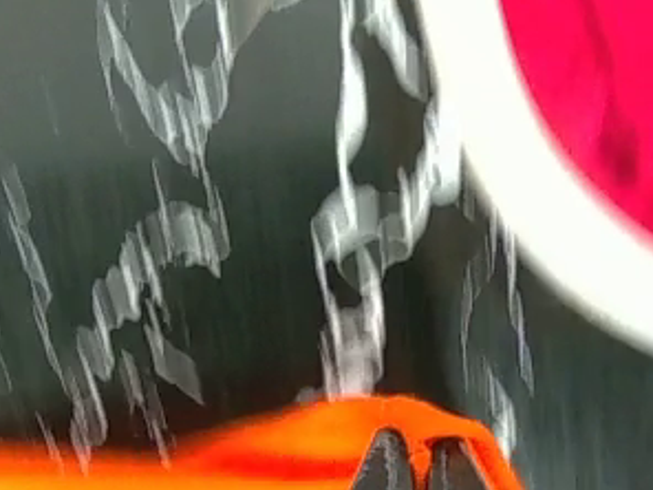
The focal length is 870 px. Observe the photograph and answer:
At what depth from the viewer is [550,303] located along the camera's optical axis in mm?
245

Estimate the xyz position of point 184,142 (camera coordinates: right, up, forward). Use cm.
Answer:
(-3.9, 2.8, 25.2)

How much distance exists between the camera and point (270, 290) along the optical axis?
24.8 centimetres

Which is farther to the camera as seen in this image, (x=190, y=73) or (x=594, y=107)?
(x=190, y=73)

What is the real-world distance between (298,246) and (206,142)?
0.127 ft

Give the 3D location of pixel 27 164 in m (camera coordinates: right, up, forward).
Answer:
(-0.081, 0.021, 0.252)

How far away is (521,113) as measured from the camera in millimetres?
169

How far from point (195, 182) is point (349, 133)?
4.5cm

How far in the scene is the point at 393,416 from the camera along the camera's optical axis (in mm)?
242

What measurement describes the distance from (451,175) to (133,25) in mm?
98

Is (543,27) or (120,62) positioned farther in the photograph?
(120,62)

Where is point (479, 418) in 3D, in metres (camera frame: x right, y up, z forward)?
(0.044, -0.050, 0.243)

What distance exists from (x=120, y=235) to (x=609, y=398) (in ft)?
0.482

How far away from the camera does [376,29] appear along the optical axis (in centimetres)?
25.4

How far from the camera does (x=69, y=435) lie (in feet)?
0.803

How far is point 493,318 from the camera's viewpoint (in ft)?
0.805

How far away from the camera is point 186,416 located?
9.63 inches

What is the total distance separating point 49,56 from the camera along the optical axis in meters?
0.255

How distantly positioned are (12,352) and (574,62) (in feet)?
0.566

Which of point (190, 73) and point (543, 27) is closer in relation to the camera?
point (543, 27)

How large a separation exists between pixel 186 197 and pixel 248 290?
0.101ft
